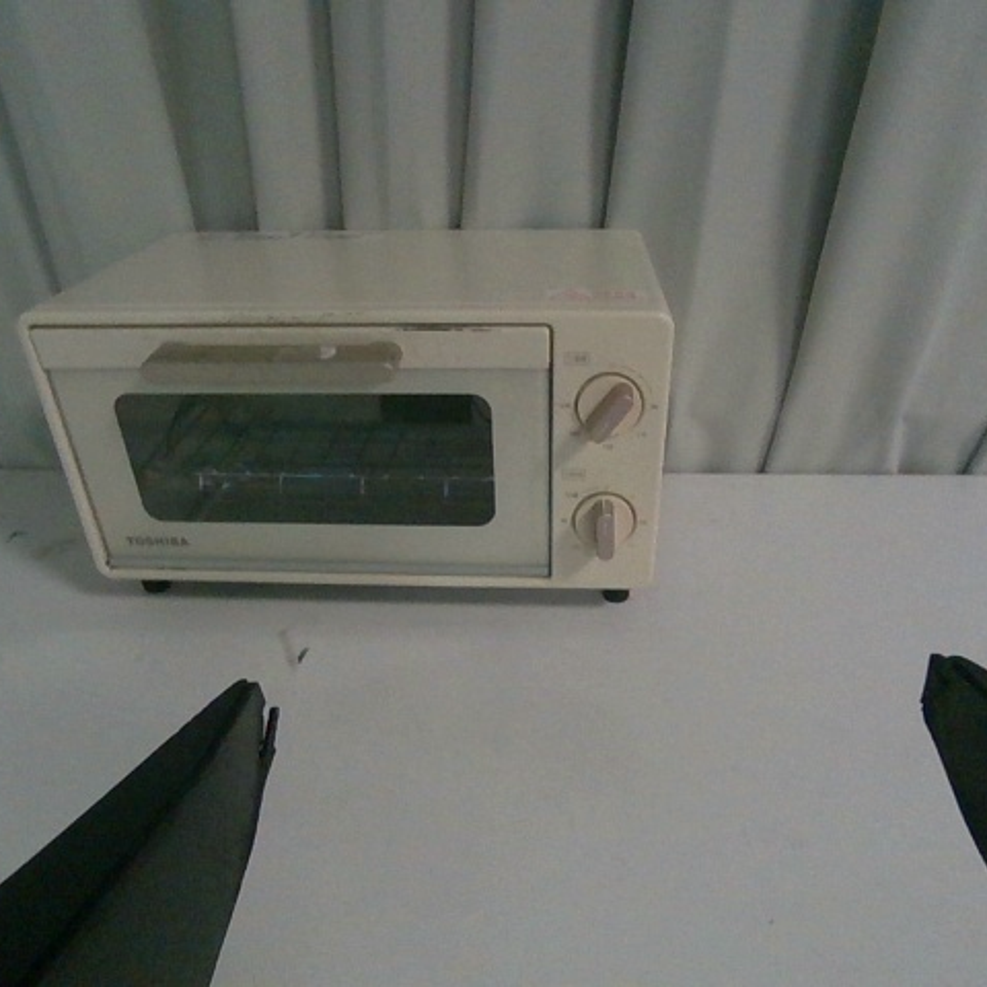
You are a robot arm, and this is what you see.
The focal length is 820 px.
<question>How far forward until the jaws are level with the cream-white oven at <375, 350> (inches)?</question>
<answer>12.3</answer>
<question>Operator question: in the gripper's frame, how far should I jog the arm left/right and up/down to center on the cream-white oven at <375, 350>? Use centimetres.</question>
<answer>6.9 left and 6.8 down</answer>
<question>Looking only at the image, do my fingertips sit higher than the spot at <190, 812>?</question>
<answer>yes</answer>
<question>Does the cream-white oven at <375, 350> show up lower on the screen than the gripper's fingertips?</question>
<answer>no</answer>
